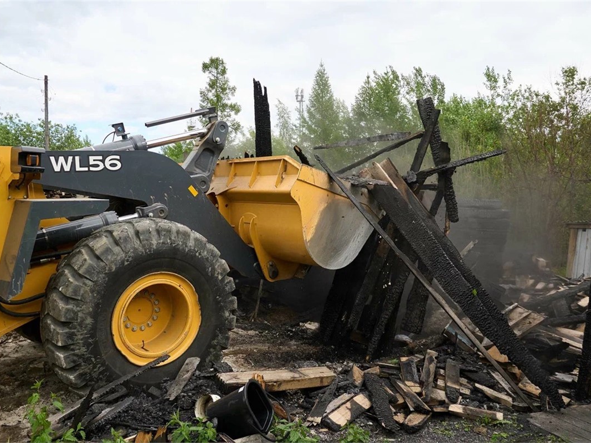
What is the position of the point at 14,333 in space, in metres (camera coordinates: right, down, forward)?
(-3.06, 1.21, 5.58)

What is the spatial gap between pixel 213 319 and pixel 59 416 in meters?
1.30

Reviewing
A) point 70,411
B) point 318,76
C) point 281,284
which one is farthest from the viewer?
point 318,76

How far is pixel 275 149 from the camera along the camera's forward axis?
57.0 feet

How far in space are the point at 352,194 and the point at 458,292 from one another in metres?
1.37

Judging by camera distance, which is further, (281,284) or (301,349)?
(281,284)

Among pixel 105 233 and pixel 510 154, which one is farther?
pixel 510 154

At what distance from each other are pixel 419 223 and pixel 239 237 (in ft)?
5.86

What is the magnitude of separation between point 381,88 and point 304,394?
13631 millimetres

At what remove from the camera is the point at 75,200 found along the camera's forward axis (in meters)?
3.72

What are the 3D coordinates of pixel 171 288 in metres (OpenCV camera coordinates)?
(-0.98, 0.53, 4.07)

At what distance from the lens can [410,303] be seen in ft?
18.0

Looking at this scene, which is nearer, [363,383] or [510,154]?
[363,383]

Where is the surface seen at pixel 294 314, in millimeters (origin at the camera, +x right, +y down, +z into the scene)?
(-8, 1207, 6684)

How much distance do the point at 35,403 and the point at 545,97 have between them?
479 inches

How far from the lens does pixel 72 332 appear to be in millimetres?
3431

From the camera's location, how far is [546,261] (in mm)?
10792

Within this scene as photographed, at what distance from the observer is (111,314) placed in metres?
3.63

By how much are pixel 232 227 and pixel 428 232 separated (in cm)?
191

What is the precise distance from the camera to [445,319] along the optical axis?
6.23 m

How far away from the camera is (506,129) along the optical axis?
13.3m

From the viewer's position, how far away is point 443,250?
194 inches

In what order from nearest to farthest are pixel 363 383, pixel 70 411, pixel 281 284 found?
pixel 70 411 < pixel 363 383 < pixel 281 284
